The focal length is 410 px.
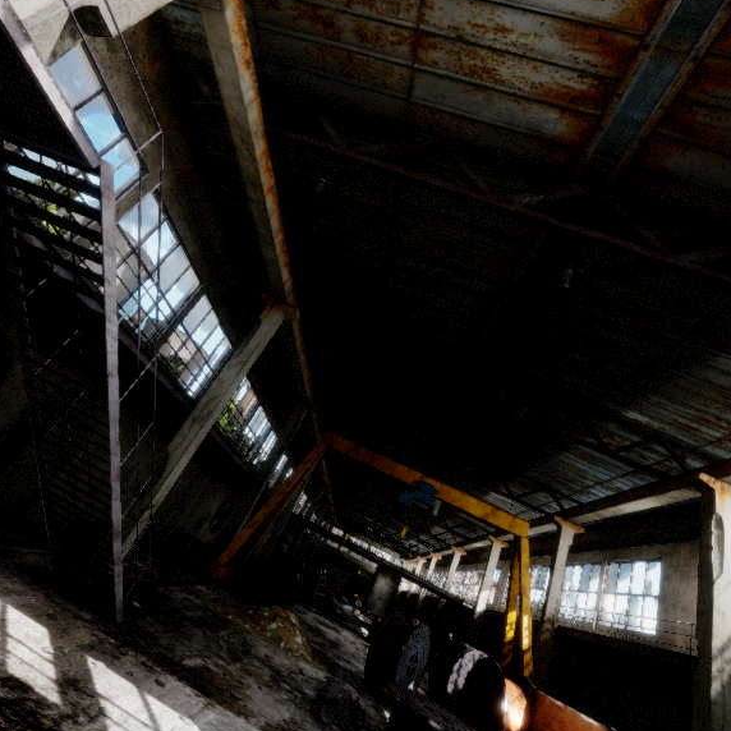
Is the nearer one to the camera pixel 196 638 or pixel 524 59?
pixel 524 59

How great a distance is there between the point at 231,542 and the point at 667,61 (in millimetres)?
16980

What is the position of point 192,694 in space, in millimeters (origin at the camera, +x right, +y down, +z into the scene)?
(-2420, 4563, 5895)

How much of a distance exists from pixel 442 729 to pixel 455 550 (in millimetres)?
29339

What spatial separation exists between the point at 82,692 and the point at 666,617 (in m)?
17.1

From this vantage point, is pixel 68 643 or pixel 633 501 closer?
pixel 68 643

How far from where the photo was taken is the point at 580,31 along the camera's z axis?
18.5 feet

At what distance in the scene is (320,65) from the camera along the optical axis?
750cm

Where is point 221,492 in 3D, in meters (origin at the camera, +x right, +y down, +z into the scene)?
(-7.59, 6.61, 21.79)

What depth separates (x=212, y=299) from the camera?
1369 centimetres

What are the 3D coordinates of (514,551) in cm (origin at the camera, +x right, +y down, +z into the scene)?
(599, 745, 1688)

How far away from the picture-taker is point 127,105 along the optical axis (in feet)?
26.3

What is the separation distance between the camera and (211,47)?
6160mm

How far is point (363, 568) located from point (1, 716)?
64.9 metres

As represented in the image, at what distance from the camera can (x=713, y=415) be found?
35.9 ft

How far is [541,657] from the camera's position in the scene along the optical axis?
1516cm

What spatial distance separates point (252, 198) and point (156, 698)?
8.52 metres

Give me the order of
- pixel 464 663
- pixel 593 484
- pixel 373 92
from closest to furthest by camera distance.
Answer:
pixel 373 92
pixel 464 663
pixel 593 484

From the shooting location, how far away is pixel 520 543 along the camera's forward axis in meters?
16.4

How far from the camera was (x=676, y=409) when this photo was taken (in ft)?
37.3

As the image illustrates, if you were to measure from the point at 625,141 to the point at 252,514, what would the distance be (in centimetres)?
2918

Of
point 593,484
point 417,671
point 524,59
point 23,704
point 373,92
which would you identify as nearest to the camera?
point 23,704

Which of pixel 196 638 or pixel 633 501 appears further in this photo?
pixel 633 501
